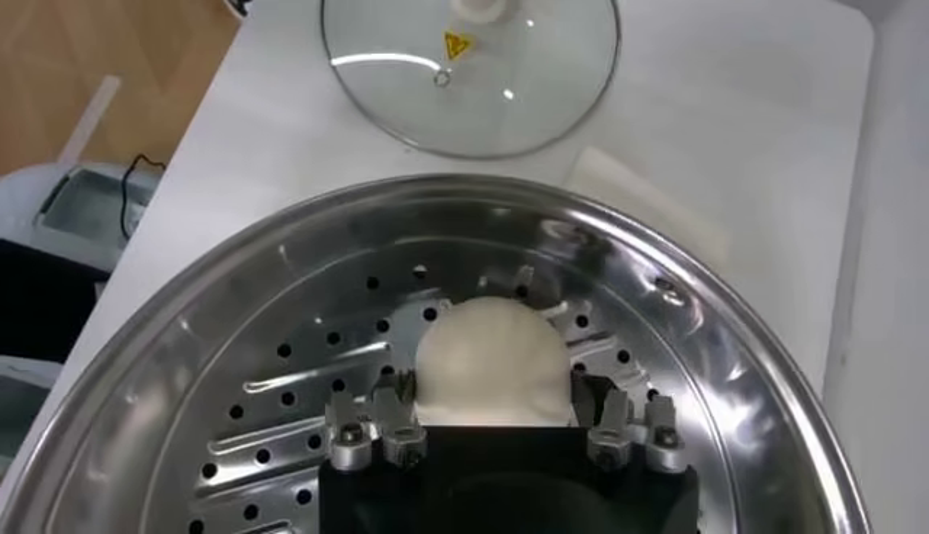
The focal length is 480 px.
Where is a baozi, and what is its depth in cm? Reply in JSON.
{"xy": [486, 363], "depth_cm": 22.6}
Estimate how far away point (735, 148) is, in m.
0.453
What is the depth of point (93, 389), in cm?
16.5
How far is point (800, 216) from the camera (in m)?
0.444
